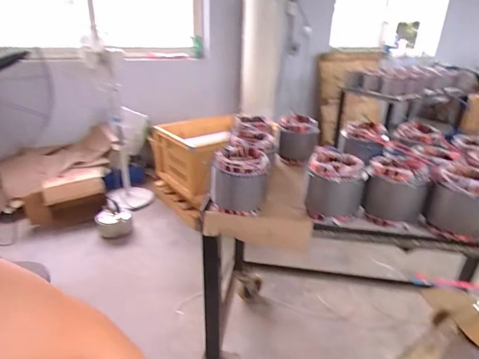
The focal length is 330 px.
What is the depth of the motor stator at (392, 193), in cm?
91.3
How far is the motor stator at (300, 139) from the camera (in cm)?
129.1
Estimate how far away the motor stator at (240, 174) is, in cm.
93.8
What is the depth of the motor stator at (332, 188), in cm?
92.5
